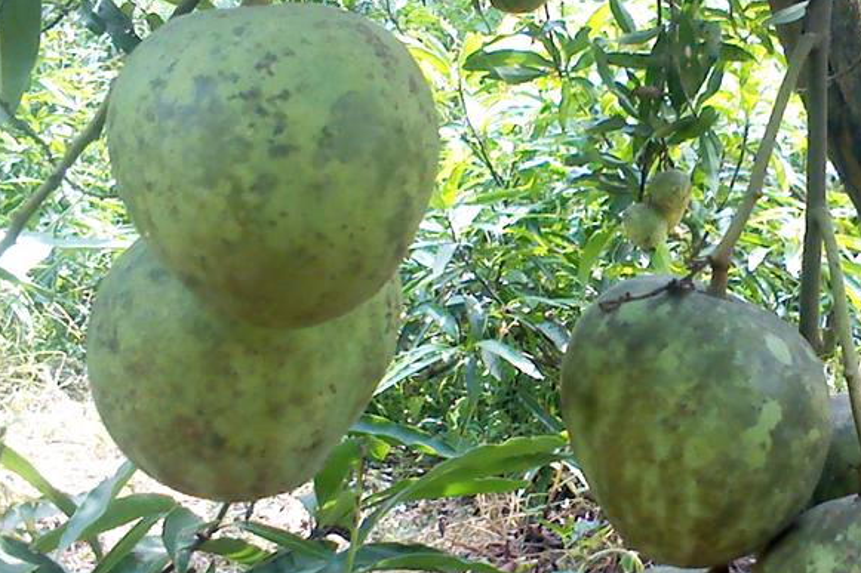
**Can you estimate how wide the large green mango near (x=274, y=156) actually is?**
11.2 centimeters

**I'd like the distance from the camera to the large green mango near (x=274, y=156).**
61.9 centimeters

